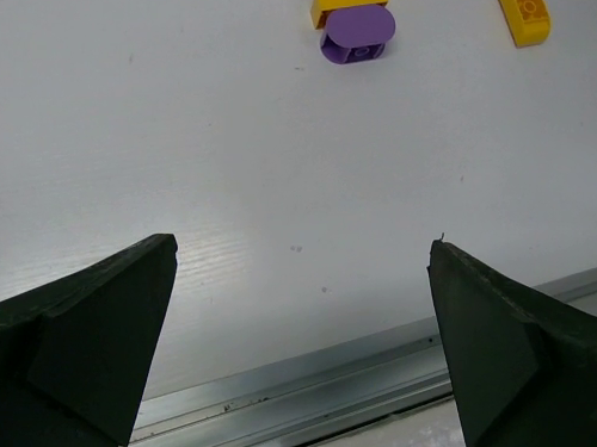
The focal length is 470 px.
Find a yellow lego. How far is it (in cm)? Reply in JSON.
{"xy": [522, 1], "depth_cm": 46.0}
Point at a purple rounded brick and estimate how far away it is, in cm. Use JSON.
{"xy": [357, 31], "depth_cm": 40.1}
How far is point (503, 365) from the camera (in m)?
0.089
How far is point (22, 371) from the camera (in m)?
0.074
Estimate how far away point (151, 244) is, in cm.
13.3
